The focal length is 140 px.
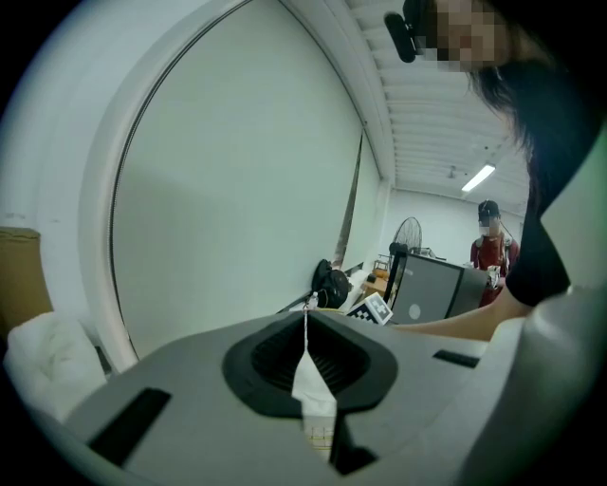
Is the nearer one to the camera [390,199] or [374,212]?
[374,212]

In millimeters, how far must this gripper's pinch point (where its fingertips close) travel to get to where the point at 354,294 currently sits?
1978

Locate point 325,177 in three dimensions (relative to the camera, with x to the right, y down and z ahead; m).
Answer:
(0.159, -0.485, 1.012)

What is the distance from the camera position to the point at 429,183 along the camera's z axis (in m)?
2.849

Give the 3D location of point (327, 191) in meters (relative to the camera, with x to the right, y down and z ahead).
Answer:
(0.182, -0.397, 1.082)

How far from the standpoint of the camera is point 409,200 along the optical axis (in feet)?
10.573

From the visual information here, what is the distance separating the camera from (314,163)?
0.861 m

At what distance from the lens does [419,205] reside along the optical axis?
309.2 cm

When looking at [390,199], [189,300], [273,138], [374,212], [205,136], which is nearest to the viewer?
[205,136]

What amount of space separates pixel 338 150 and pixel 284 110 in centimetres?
67.9

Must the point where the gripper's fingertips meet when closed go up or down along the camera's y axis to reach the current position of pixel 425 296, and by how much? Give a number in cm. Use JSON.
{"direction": "down", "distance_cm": 22.4}

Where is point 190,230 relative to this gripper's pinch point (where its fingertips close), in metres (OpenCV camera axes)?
(-0.365, -0.089, 0.267)

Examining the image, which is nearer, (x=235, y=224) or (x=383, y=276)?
(x=235, y=224)

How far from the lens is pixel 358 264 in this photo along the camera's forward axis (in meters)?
2.522

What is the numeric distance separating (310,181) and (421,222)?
3.669 m

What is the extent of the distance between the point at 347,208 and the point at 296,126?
1.050m

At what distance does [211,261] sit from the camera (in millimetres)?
461

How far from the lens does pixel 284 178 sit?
0.681 metres

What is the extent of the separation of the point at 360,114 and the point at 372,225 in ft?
7.108

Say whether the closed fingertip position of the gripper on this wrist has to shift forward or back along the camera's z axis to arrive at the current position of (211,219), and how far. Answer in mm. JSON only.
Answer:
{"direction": "forward", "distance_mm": 324}

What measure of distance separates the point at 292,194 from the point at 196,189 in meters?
0.486

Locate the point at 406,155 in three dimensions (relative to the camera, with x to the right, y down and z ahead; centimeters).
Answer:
(199.8, -169.9, 220.2)

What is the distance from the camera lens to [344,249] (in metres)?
1.718

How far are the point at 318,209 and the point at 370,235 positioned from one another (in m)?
2.374

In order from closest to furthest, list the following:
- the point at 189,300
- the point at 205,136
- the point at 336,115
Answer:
the point at 205,136 → the point at 189,300 → the point at 336,115

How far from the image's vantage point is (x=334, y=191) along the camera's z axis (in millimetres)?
1182
